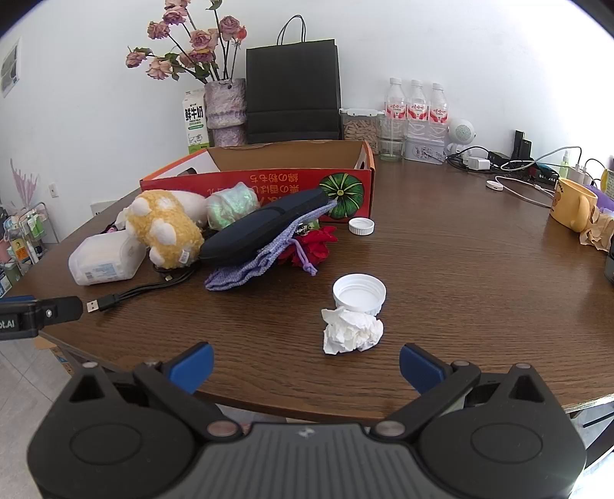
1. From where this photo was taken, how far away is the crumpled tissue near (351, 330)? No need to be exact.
183mm.
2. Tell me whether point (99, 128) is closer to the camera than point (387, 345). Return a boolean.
False
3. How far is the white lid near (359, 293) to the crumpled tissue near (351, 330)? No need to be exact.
45mm.
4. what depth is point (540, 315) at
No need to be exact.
200mm.
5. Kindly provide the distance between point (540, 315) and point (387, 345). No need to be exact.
162mm.
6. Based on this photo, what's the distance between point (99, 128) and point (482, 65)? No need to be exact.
1461mm.
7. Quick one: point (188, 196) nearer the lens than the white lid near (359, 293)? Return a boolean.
False
